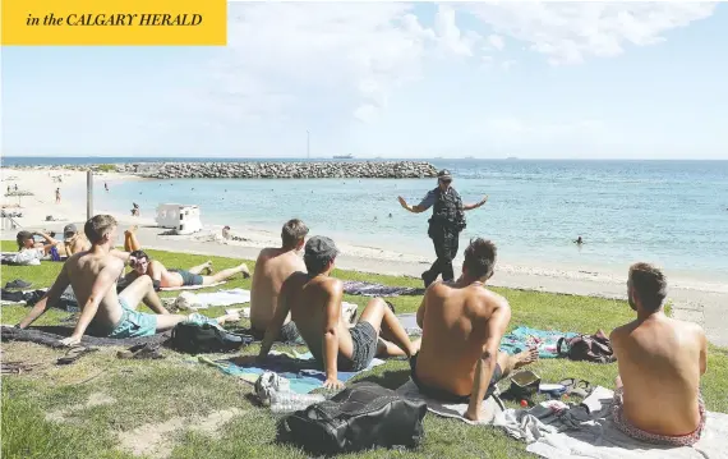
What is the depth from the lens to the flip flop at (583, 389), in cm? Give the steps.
Opposite edges: (574, 384), (593, 389)
Physical span across the line of sight ~ 18.0 cm
Span in pixels = sqrt((593 - 574)**2 + (389 - 384)**2) = 20 px
Focal length ~ 650 px
Depth = focal length * physical span / span in pixels = 650 * 18.0 / 20 = 585.0 cm
